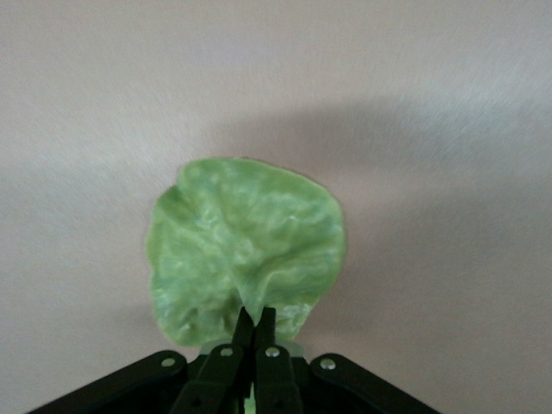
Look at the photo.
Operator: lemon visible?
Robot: No
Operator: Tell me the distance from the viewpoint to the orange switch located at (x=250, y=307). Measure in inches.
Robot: Not in this picture
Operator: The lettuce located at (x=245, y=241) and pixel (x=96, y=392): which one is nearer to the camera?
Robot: Pixel (x=96, y=392)
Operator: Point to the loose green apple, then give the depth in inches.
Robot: Not in frame
